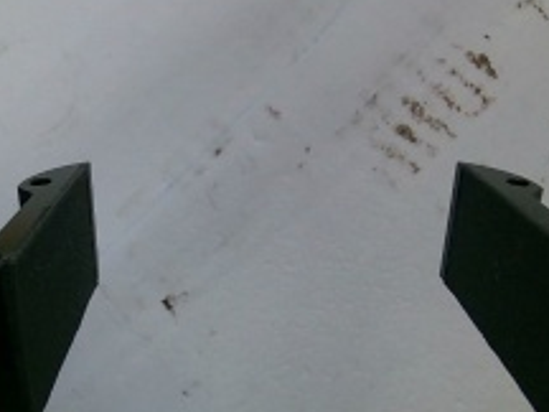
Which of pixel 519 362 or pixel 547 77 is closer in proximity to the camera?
pixel 519 362

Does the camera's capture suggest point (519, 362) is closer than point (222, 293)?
Yes

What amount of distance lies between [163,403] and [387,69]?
0.619 feet

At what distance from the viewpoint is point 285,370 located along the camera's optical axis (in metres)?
0.261

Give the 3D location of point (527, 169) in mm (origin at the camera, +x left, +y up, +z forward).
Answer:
(-111, 17, 254)

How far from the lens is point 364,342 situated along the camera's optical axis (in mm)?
259

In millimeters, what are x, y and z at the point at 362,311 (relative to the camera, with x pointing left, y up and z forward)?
(-39, -48, 258)

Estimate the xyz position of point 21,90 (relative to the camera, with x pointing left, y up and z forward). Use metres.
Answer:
(0.128, 0.058, 0.266)

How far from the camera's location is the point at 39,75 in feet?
0.871

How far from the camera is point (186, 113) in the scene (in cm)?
26.2

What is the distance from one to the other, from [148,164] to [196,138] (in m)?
0.027

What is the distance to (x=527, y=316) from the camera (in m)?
0.090

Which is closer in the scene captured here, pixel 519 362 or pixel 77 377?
pixel 519 362

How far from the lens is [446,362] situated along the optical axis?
0.257m

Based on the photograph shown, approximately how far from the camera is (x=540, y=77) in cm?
25.3

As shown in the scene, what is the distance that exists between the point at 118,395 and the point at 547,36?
258mm

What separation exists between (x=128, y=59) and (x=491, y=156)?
6.89 inches

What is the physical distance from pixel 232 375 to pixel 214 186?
8.9cm

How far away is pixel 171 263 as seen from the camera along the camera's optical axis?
26.3cm

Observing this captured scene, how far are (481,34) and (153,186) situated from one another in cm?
16.6

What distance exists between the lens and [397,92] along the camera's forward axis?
0.840 ft
